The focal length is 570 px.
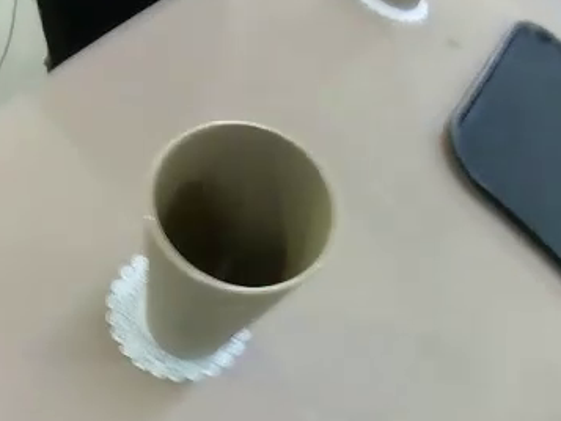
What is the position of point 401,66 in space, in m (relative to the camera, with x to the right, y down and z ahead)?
(0.126, -0.149, 0.569)

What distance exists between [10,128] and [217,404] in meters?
0.264

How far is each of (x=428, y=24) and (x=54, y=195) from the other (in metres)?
0.455

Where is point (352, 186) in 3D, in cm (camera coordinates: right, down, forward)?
(6.0, -2.1, 47.4)

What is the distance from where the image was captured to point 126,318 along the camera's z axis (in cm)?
36.5

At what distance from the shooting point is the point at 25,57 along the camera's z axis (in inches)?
60.14

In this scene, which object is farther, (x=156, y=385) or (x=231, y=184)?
(x=156, y=385)

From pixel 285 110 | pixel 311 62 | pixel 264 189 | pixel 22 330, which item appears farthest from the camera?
pixel 311 62

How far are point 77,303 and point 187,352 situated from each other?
3.38 inches

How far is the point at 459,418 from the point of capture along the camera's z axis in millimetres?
403

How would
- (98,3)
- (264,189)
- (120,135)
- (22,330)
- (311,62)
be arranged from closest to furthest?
(264,189), (22,330), (120,135), (311,62), (98,3)

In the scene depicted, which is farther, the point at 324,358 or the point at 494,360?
the point at 494,360

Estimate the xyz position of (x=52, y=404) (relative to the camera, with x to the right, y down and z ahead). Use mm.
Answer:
(-143, 121, 324)

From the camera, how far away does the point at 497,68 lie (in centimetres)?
61.8

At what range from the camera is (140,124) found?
0.443 meters

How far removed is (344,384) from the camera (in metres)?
0.389

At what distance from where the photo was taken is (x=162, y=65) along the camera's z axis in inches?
18.92

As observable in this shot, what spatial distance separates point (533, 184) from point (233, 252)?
34.4 centimetres

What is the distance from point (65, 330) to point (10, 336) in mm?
37

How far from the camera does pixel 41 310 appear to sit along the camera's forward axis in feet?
1.150

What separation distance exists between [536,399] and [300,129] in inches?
12.05

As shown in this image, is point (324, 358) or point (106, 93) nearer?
point (324, 358)

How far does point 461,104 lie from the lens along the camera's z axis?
546 millimetres
